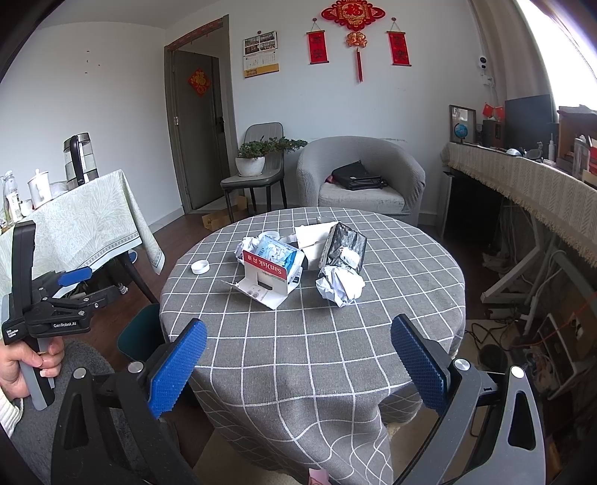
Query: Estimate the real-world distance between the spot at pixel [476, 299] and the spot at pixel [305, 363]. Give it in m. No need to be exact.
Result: roughly 1.13 m
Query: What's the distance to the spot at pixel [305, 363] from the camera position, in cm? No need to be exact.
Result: roughly 20 cm
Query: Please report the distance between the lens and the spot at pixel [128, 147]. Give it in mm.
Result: roughly 1530 mm
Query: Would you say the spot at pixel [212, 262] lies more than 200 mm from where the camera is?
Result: yes
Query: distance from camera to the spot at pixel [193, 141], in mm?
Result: roughly 2277 mm
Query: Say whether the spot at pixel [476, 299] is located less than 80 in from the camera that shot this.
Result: yes
